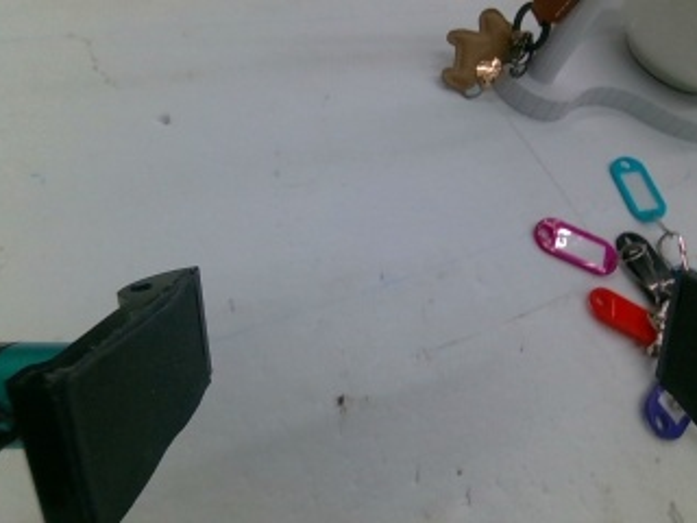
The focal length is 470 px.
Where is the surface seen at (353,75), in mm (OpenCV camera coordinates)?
(4, -108, 276)

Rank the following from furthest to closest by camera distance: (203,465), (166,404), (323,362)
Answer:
(323,362) → (203,465) → (166,404)

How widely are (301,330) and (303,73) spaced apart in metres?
0.15

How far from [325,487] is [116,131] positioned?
0.18 metres

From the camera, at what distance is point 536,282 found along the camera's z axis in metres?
0.23

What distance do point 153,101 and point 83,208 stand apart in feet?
0.22

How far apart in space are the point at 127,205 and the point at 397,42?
19.5cm

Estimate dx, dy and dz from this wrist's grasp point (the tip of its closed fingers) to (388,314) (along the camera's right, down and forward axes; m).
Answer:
(-0.001, 0.016, 0.091)

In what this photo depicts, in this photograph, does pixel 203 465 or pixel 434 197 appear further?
pixel 434 197

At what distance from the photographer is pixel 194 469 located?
0.529 ft

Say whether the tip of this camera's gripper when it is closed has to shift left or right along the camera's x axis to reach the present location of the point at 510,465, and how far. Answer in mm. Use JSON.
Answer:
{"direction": "right", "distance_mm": 45}

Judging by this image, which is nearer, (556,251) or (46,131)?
(46,131)

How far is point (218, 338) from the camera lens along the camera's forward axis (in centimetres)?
18.5

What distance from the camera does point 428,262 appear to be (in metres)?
0.22

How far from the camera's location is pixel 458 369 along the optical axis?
0.20 metres

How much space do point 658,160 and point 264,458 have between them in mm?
304

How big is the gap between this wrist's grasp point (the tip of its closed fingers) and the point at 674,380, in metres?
0.05

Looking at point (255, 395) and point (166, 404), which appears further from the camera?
point (255, 395)

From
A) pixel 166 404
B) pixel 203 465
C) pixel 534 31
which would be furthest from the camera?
pixel 534 31

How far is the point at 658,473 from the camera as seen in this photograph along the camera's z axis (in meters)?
0.19

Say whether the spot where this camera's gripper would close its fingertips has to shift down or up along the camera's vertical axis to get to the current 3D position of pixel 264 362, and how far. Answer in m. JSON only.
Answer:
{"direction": "down", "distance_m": 0.031}

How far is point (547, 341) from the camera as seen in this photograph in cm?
21.2

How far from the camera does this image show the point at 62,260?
18.8cm

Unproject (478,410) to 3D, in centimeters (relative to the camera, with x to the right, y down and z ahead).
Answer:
(5.3, 6.1, 19.0)

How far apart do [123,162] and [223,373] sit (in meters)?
0.11

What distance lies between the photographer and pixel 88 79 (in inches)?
9.22

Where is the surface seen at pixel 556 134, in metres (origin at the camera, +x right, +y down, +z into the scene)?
(0.132, -0.081, 0.290)
